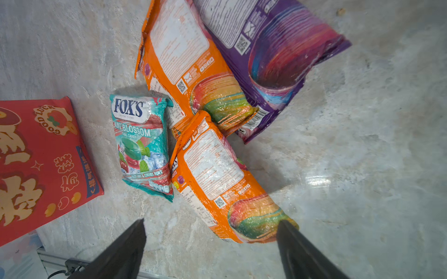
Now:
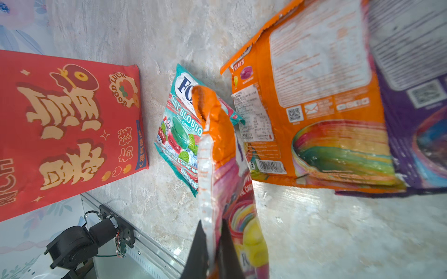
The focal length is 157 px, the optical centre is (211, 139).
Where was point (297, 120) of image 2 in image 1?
[184, 90]
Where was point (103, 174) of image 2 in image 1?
[45, 209]
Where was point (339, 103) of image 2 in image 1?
[200, 66]
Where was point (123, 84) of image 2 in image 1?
[52, 114]
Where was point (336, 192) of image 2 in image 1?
[244, 142]
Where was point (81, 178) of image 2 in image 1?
[15, 216]
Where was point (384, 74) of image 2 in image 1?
[220, 40]
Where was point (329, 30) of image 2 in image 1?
[175, 19]
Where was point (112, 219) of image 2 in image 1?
[80, 269]
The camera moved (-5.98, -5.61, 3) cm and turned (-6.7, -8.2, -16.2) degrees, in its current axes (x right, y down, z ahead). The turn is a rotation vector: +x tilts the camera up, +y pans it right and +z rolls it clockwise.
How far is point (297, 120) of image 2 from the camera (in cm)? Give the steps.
In image 1: (184, 90)
Lens distortion: small
With the camera's turn undone = (184, 90) rotated by (6.7, 8.2, 16.2) degrees = (224, 67)
Disparity in x = 224 - 297 = -73 px
Pixels from centre = 224 - 211 = 13 px
Depth = (focal length * move right - pixels from centre * move ahead) / disparity = (157 * (-5.98) - 13 * 3) / (-73) = (-938.86 - 39) / (-73) = -977.86 / (-73) = 13.4 cm
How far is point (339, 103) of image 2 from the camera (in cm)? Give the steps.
In image 1: (200, 66)
Lens distortion: small, but non-square pixels can throw off triangulation
Estimated depth: about 11.1 cm
